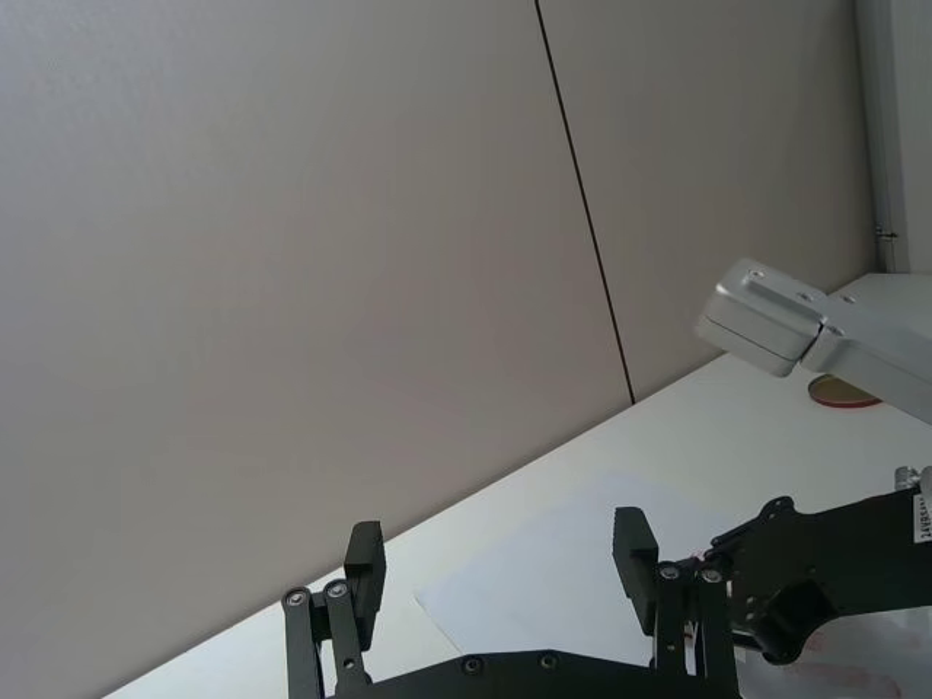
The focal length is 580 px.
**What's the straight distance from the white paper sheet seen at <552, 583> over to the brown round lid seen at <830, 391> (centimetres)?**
~30.9 cm.

